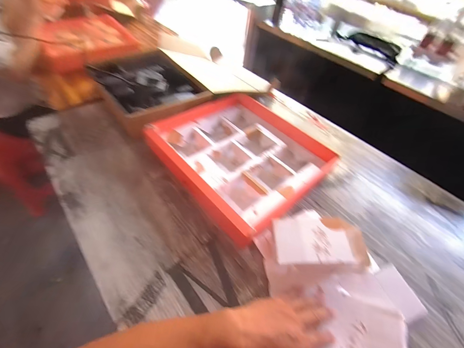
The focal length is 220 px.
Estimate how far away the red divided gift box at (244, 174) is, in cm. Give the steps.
Edge pixels: (146, 125), (251, 241)
Actual size ≈ 41.1 cm
Size in the image = sqrt((251 - 146)^2 + (241 - 125)^2) = 156 px
Distance from the camera = focal length * actual size / size in the image = 220 * 41.1 / 156 = 58.0 cm
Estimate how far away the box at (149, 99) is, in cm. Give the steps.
Edge pixels: (87, 66), (212, 97)
Actual size ≈ 40.8 cm
Size in the image = sqrt((212 - 87)^2 + (97 - 66)^2) = 129 px
Distance from the camera = focal length * actual size / size in the image = 220 * 40.8 / 129 = 69.6 cm
